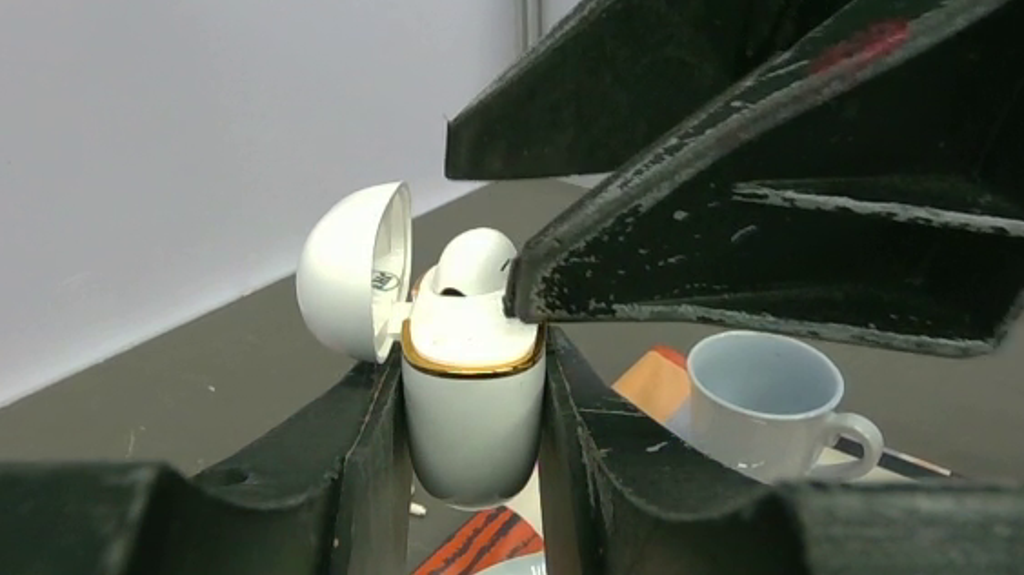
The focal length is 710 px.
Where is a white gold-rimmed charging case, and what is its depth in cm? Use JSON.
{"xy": [471, 361], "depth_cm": 10.3}
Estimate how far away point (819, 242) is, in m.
0.11
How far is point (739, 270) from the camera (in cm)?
11.2
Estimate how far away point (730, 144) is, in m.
0.10
